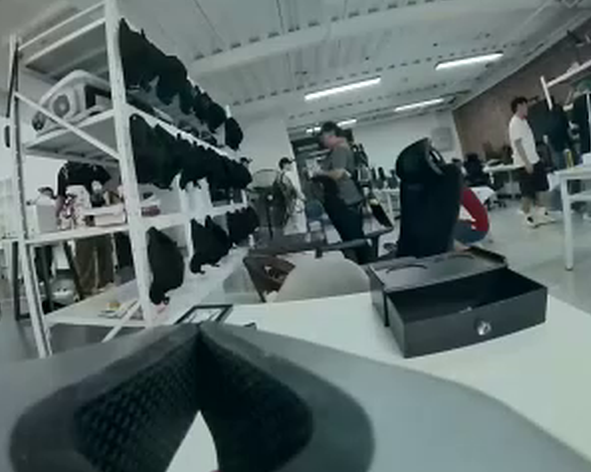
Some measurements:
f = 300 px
Given the spot at (406, 222) and the spot at (448, 4), return the one farther from the camera.
The spot at (448, 4) is further.
How much distance separates the camera from the spot at (373, 237)? Give it in metres.
The spot at (373, 237) sits about 2.33 m away.
dist the spot at (448, 4) to the spot at (98, 40)? Give it in metres.
About 3.83 m apart.
need distance the spot at (383, 122) to the spot at (406, 222)
Give it in metres.
It's about 3.95 m.
